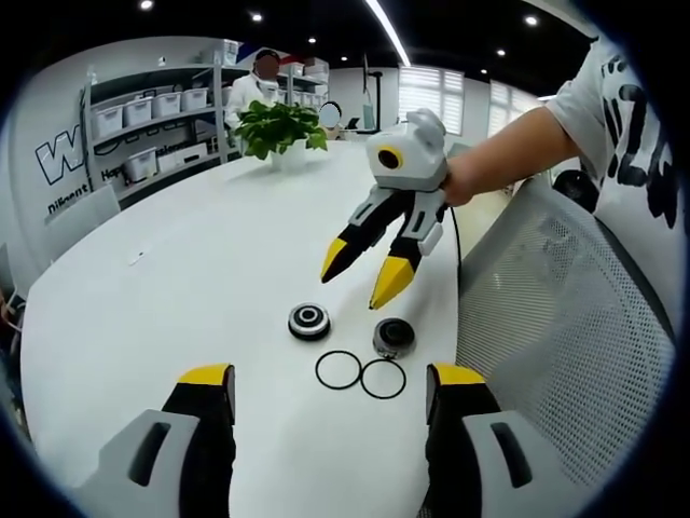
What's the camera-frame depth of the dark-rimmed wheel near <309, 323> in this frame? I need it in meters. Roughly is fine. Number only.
0.23
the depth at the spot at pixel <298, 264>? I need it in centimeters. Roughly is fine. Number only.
34
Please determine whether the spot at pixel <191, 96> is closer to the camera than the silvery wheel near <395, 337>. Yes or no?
no
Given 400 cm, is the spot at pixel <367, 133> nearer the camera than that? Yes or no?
yes
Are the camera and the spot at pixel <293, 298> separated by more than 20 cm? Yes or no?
yes
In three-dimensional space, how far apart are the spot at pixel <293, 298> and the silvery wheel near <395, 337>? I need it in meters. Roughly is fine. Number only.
0.13
